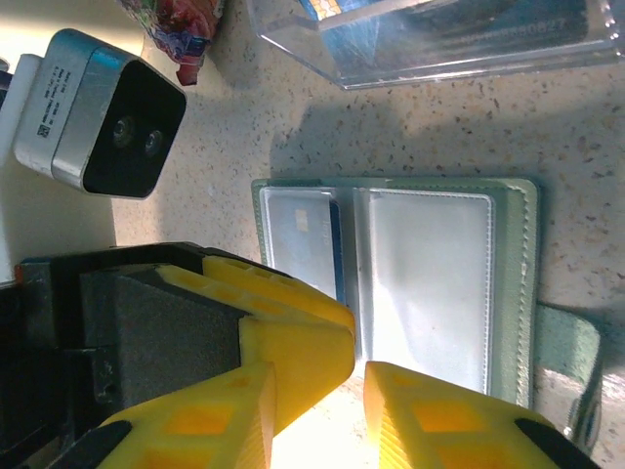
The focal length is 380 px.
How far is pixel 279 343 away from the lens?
3.85 inches

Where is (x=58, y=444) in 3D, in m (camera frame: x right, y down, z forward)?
(-0.073, 0.058, 0.107)

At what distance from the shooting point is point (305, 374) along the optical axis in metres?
0.103

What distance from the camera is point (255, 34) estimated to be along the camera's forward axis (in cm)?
21.0

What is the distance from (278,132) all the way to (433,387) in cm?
16.9

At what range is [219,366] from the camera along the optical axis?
0.311 feet

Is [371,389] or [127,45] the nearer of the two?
[371,389]

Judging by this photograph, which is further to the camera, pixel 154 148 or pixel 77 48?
pixel 154 148

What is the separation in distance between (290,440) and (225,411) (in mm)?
238

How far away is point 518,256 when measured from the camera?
0.121 m

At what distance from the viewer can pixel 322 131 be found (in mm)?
185

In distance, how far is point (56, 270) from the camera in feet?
0.333

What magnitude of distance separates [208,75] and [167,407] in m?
0.241

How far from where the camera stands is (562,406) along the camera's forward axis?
12.5 cm

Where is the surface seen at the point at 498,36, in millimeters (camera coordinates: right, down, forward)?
(51, -56, 105)

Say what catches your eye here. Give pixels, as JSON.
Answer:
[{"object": "clear box", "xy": [439, 44]}]

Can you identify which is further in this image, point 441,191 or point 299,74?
point 299,74

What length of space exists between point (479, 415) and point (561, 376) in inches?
3.15
